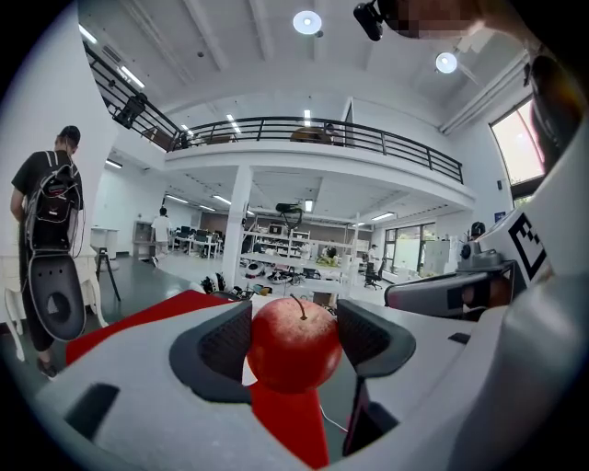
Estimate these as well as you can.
**Question:** From where this photo was taken, how far away is point x=348, y=117 (m)? No need to be exact.
**Answer:** 3.1

**Question:** How far is point x=348, y=117 away from point x=392, y=126 (m)? No need to be exact.
**Answer:** 1.2

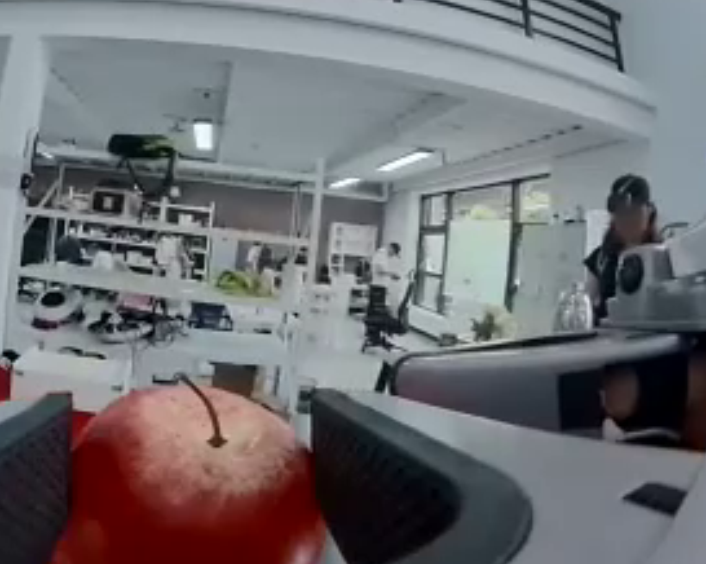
**Question:** From where this photo was taken, how far away is point x=228, y=68 (m)? No need to be exact.
**Answer:** 3.0

**Question:** How far is point x=241, y=104 away from point x=490, y=280 (m)? No need to be exact.
**Answer:** 4.4

